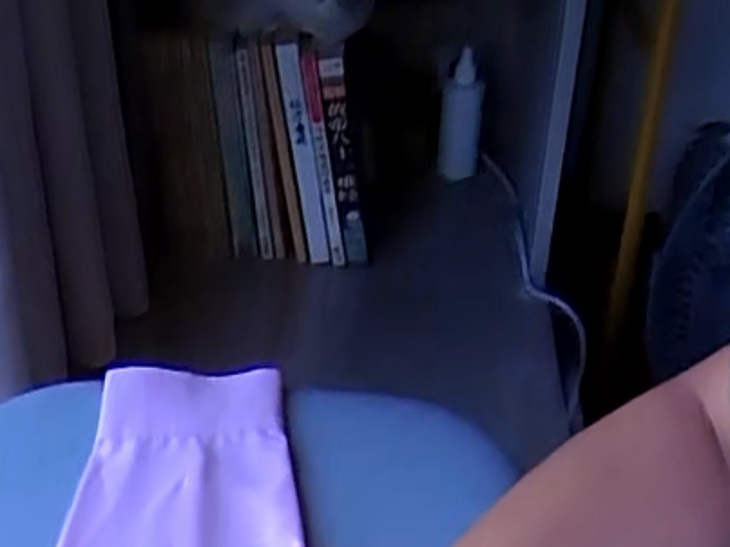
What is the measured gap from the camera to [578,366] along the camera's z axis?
1126 millimetres

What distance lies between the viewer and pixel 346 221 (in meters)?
1.088

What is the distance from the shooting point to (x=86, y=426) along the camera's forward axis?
0.666 meters

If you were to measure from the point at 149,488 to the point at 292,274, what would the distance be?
0.544 metres

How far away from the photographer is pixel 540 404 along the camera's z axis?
1.149 meters

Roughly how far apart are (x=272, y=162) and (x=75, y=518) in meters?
0.597

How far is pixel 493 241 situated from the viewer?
1.308 meters

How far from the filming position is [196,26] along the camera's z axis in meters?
0.942

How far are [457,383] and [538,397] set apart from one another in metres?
0.101

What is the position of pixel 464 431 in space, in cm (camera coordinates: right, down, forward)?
(6.1, 9.8, 64.0)

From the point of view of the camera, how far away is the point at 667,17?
95.5 centimetres

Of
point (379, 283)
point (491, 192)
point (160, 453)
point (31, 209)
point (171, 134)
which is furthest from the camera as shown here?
point (491, 192)

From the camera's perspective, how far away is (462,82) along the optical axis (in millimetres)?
1227

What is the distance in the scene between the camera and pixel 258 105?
3.421 ft

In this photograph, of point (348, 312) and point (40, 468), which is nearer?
point (40, 468)

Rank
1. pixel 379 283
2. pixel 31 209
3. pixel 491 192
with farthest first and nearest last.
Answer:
pixel 491 192
pixel 379 283
pixel 31 209

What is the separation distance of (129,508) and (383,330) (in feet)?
1.895

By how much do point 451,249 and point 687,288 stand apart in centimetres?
48.8

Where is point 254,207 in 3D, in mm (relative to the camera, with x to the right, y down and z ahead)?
(-121, -73, 1151)

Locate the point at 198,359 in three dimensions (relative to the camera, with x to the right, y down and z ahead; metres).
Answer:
(-0.178, 0.092, 1.119)

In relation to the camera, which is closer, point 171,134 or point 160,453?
point 160,453

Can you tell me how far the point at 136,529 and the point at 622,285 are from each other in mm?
714

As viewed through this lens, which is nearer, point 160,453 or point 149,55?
point 160,453
